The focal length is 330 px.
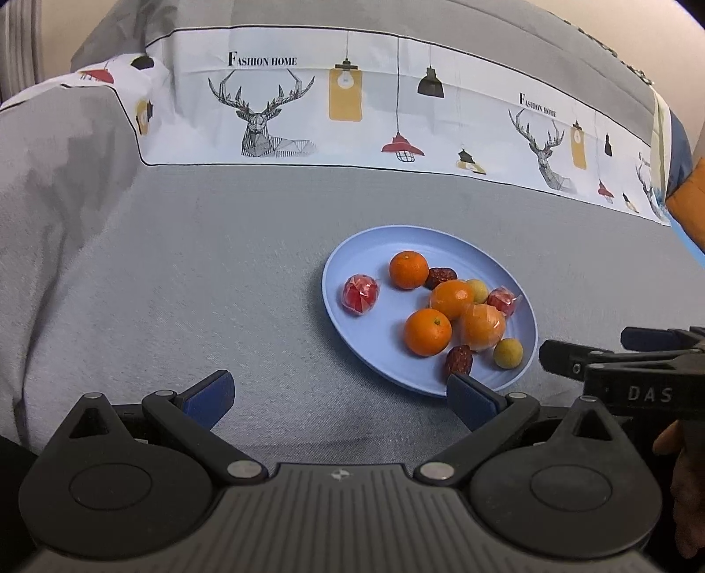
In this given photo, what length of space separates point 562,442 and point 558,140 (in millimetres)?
842

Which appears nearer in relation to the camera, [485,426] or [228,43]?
[485,426]

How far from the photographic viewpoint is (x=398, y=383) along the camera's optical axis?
215 millimetres

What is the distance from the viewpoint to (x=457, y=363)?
0.765ft

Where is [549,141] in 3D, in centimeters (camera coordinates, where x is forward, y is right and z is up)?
(60.9, 49.5, 37.0)

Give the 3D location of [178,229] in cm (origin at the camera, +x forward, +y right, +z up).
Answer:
(32.7, -18.2, 7.3)

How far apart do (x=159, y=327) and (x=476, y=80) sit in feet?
2.330

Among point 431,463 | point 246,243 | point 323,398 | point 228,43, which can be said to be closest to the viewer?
point 431,463

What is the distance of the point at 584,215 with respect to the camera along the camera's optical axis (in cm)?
53.4

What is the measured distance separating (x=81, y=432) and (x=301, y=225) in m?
0.319

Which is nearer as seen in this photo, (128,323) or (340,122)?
(128,323)

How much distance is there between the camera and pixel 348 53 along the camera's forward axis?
0.489 metres

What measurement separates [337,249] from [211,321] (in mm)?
128

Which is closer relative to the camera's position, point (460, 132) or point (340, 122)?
point (340, 122)

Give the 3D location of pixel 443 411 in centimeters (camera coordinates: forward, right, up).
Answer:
(22.3, 7.4, -8.5)

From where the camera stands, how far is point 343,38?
0.474 metres

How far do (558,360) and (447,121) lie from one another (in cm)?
55.7

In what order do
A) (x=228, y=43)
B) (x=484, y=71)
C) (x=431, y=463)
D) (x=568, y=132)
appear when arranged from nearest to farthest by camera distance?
(x=431, y=463) < (x=228, y=43) < (x=484, y=71) < (x=568, y=132)

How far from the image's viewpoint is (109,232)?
308 mm

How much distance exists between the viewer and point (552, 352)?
16.6 cm

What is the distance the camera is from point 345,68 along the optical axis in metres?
0.501

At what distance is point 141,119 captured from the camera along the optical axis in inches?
14.67

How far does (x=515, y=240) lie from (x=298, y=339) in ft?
1.099
